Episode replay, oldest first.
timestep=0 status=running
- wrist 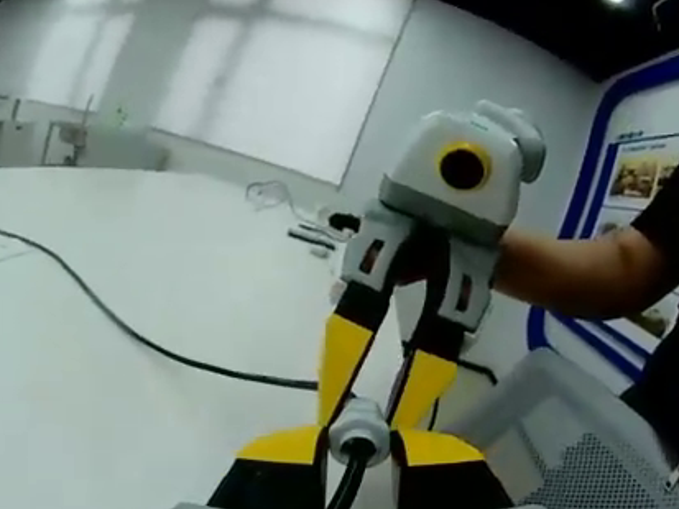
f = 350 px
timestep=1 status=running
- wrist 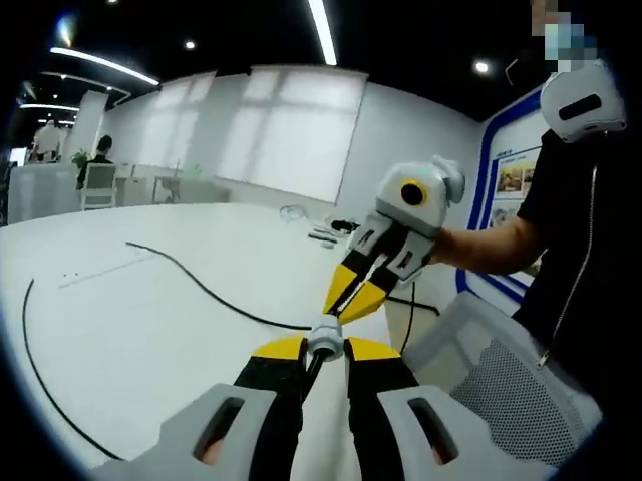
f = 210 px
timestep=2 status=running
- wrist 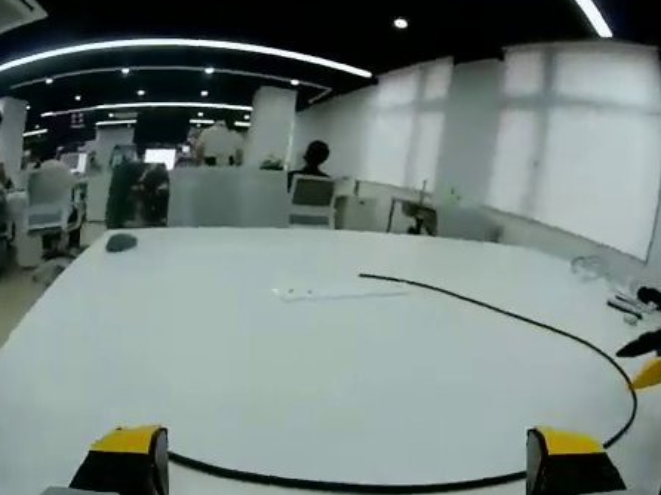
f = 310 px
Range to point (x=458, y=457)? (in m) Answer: It's 0.22 metres away.
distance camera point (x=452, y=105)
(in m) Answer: That's 3.29 metres.
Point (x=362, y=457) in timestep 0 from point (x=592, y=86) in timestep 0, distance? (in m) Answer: Somewhere around 3.20 metres.
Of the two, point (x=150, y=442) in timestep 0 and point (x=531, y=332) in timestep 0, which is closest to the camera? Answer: I'd say point (x=150, y=442) in timestep 0.
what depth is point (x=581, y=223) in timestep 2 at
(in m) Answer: Around 2.00 metres.
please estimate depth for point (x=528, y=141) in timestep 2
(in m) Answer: Depth: 2.45 metres.
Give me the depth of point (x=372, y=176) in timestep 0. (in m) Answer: I'd estimate 2.50 metres.
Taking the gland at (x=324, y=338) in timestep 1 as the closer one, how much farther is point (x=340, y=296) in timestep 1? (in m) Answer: Close to 0.06 metres.
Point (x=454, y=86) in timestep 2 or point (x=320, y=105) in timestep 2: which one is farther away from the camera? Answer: Point (x=320, y=105) in timestep 2 is further away.
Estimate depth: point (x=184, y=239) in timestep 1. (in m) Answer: 0.60 metres, roughly.
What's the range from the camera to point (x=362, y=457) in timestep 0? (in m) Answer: The camera is 0.11 metres from point (x=362, y=457) in timestep 0.
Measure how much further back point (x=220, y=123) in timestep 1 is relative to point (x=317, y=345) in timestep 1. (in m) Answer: Estimated 2.46 metres.
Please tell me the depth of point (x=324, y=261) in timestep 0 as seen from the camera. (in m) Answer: About 0.97 metres.
